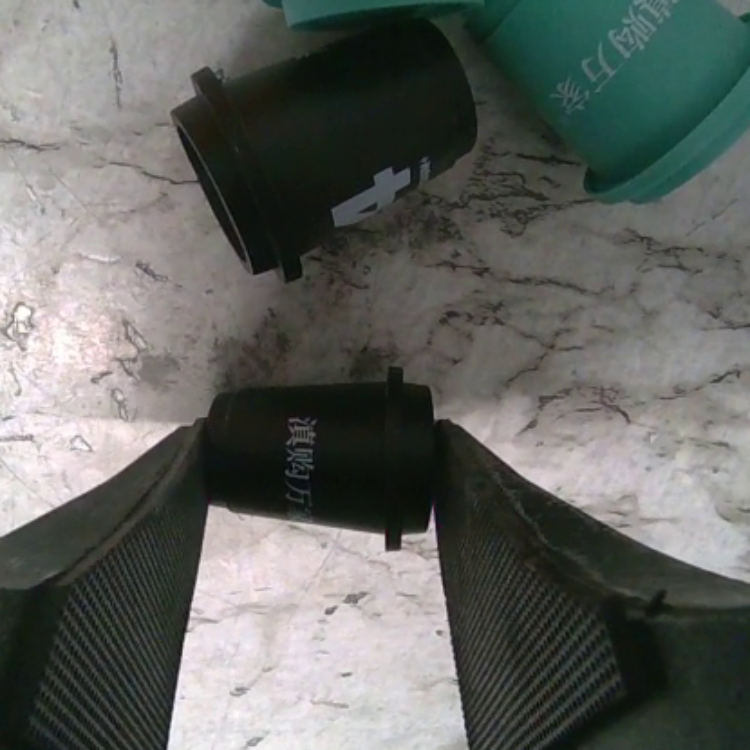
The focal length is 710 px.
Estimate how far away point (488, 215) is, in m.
0.14
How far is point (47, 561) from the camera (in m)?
0.08
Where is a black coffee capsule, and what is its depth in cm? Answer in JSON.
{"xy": [329, 454], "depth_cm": 13.5}
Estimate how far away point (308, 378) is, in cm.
15.8
